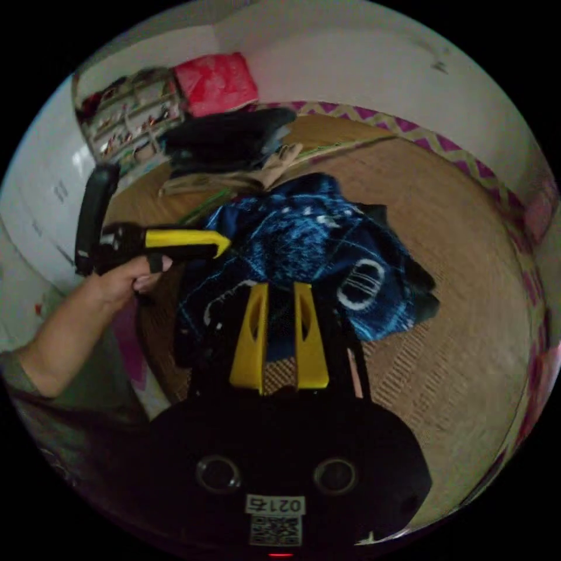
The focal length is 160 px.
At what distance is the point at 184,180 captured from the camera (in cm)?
48.6

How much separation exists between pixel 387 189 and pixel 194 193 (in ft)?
2.207

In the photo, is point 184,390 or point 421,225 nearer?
point 184,390

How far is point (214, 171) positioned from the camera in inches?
18.05

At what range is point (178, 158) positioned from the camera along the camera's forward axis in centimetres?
44.6

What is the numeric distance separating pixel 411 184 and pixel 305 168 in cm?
43.8

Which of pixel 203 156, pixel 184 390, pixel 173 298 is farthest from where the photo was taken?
pixel 203 156

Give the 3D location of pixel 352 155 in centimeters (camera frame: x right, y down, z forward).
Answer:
(32.6, -60.4, 58.7)

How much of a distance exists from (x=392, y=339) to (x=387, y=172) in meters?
0.681

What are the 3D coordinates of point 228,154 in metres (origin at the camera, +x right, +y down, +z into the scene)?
(-0.158, -0.393, 0.390)

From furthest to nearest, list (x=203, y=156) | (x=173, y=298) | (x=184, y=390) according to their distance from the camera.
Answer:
(x=203, y=156) > (x=173, y=298) > (x=184, y=390)

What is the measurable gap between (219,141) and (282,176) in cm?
23.4

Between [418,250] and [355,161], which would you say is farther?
[355,161]

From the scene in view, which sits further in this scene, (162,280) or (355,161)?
(355,161)

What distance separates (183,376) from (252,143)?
1.807 ft

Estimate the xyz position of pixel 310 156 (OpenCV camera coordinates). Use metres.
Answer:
(0.124, -0.555, 0.577)

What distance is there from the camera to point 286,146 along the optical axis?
537 millimetres

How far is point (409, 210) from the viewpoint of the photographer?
386mm

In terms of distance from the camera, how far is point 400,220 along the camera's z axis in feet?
1.198

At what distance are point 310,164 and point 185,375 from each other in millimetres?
743

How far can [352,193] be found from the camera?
42.4cm

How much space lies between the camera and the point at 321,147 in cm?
63.5

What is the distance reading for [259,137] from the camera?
330 mm
